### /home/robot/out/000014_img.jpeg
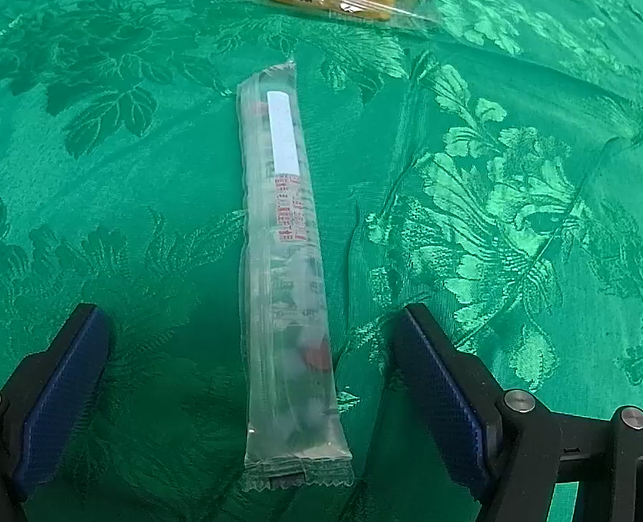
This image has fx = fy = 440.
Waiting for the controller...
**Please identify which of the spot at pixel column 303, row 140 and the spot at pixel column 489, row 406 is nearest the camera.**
That's the spot at pixel column 489, row 406.

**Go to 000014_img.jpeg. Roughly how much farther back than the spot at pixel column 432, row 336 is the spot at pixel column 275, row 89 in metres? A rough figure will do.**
Estimated 0.07 metres.

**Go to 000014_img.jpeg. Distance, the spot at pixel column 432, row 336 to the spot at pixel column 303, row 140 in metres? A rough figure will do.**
0.09 metres or so.

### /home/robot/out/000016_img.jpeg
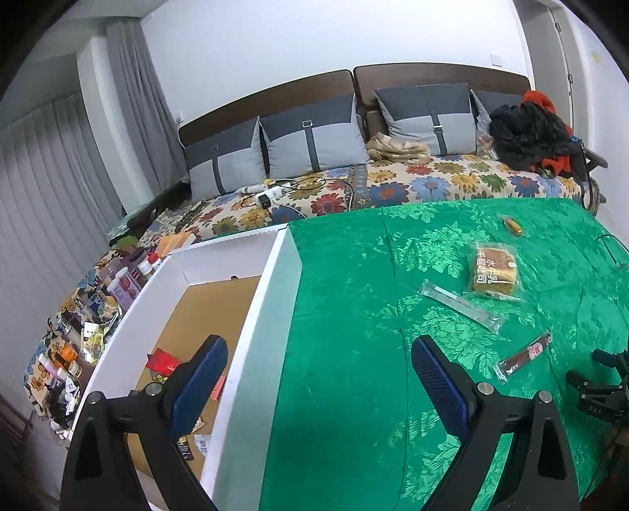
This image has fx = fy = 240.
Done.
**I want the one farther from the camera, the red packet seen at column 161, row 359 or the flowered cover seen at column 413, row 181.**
That's the flowered cover.

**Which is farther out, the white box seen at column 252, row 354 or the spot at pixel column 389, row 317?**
The spot at pixel column 389, row 317 is the farther one.

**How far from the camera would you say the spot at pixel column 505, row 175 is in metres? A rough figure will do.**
Roughly 0.78 metres from the viewpoint.

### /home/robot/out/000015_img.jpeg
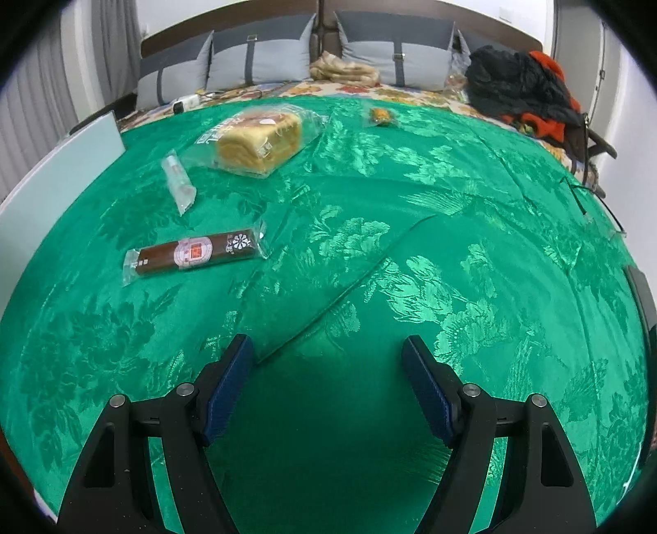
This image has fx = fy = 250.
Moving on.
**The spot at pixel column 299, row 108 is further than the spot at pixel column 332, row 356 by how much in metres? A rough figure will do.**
The gap is 0.12 metres.

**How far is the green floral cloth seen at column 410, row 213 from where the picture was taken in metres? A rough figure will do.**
Depth: 0.19 metres.

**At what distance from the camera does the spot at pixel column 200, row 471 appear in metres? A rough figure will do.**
0.04 metres.

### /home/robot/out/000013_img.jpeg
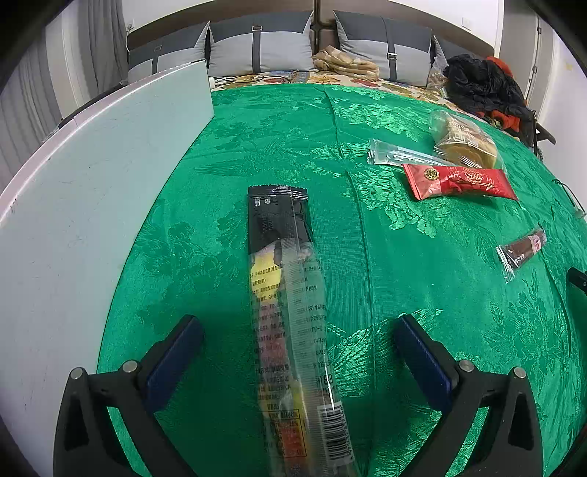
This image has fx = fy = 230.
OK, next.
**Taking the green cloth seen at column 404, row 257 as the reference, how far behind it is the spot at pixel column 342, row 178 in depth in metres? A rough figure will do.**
Around 0.05 metres, I think.

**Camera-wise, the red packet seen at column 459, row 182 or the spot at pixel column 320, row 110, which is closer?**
The red packet seen at column 459, row 182 is nearer the lens.

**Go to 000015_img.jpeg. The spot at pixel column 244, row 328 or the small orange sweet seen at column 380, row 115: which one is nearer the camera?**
The spot at pixel column 244, row 328 is the nearer one.

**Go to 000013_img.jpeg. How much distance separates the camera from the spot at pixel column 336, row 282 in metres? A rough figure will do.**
Somewhere near 0.13 metres.

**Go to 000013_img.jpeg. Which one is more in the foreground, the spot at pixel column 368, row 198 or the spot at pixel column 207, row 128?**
The nearer one is the spot at pixel column 368, row 198.

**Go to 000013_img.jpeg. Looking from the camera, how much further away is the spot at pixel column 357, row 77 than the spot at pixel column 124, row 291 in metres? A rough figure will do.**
Around 0.69 metres deeper.

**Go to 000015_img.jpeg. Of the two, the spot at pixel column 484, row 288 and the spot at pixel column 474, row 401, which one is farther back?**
The spot at pixel column 484, row 288 lies farther out.

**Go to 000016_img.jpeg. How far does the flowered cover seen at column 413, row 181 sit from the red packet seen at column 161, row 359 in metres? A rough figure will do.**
~0.99 metres

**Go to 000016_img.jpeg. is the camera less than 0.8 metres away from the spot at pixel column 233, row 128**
No

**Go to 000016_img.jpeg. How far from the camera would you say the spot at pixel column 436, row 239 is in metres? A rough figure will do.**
About 0.46 metres from the camera.

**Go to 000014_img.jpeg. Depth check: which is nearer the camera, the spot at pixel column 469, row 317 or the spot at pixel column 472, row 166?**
The spot at pixel column 469, row 317 is the nearer one.

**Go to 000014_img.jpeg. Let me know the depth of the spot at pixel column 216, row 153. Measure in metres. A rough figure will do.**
Roughly 0.15 metres from the viewpoint.

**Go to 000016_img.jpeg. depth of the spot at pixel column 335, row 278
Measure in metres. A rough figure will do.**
About 0.44 metres.

